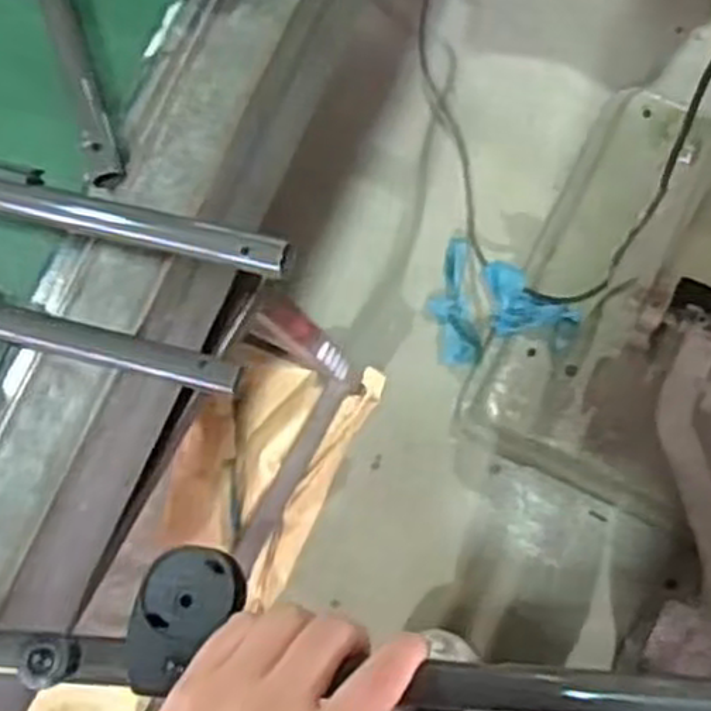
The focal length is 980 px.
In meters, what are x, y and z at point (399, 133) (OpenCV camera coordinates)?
(0.073, -0.338, 1.469)

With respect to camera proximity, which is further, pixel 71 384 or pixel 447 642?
pixel 447 642

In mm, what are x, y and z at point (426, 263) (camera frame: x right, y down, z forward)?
(109, -136, 1411)

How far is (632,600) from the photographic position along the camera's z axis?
1305mm

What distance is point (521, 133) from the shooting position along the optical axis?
1.43 m

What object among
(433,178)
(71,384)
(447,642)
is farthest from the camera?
(433,178)

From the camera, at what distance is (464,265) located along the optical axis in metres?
1.40

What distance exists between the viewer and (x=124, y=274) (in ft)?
1.85

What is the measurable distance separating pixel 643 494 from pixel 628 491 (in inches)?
0.82

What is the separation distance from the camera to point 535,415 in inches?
49.75

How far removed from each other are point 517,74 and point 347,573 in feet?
2.52

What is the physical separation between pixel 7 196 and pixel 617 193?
94.3cm

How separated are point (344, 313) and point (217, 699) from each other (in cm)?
105.1

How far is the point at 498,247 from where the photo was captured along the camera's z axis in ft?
4.63

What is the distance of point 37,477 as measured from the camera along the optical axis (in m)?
0.55

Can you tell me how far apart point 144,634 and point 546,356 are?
3.020 feet

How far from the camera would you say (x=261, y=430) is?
1.35 metres

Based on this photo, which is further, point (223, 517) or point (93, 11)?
point (223, 517)

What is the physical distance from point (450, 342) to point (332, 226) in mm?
263

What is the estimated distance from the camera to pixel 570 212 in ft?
4.44

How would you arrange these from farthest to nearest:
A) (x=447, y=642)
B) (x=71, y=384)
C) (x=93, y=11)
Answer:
(x=447, y=642) > (x=93, y=11) > (x=71, y=384)

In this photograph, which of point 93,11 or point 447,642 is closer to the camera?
point 93,11

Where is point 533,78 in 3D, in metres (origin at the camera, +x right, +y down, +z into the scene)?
(0.274, -0.421, 1.439)
